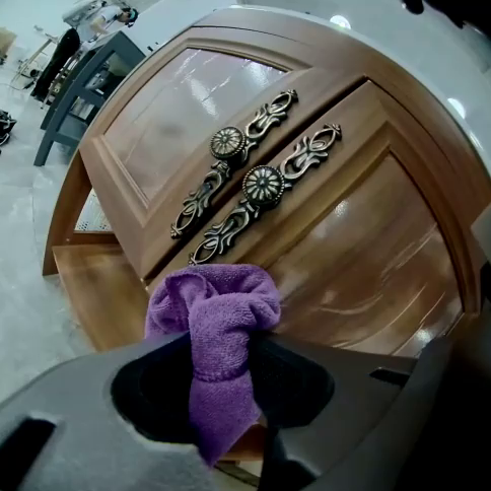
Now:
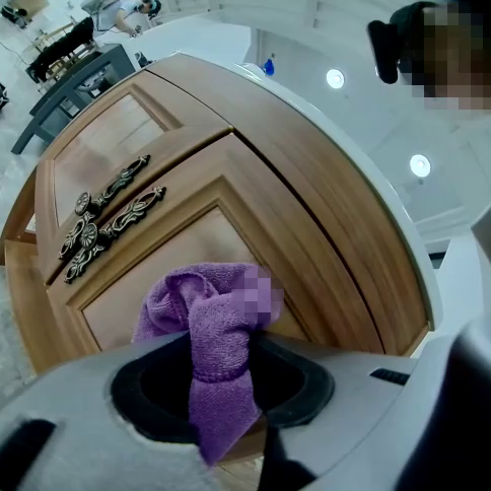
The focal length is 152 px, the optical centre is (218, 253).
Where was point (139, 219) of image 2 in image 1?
[321, 162]
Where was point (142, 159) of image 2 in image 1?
[291, 93]
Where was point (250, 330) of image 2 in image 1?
on the gripper
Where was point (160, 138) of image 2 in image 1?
[291, 76]
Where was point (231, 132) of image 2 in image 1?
[368, 80]
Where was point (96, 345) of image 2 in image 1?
hidden
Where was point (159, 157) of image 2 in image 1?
[309, 94]
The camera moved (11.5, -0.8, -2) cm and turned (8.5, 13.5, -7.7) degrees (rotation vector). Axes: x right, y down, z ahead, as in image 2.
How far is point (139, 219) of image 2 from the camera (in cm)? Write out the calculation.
In image 1: (321, 162)
Lens distortion: too large to triangulate
Depth ≈ 11.8 cm
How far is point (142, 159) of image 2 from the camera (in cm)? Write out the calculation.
In image 1: (291, 93)
Lens distortion: too large to triangulate
Depth ≈ 12.0 cm
